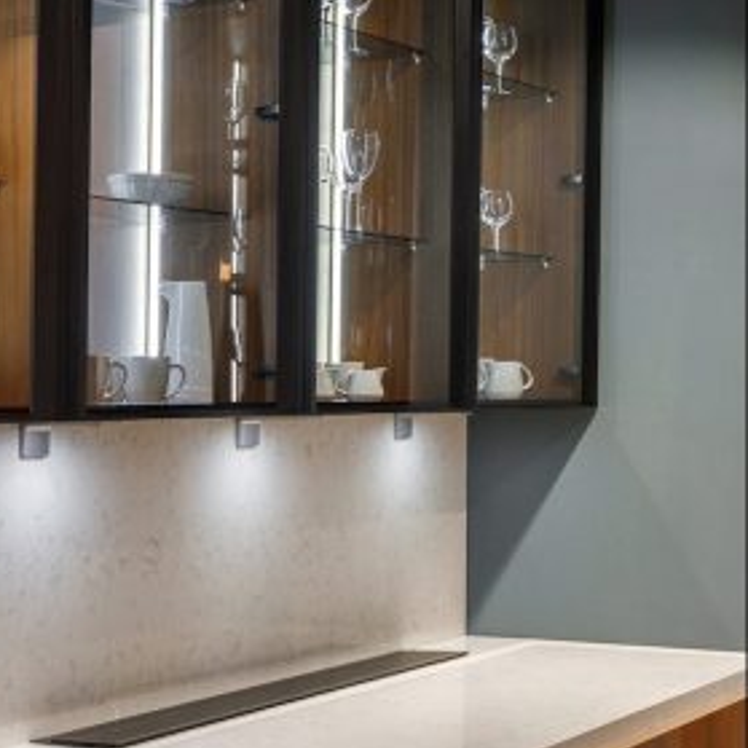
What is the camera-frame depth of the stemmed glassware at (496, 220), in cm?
365.4
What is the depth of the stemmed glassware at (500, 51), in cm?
368.0
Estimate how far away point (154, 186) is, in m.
2.74
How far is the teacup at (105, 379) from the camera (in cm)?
259.9
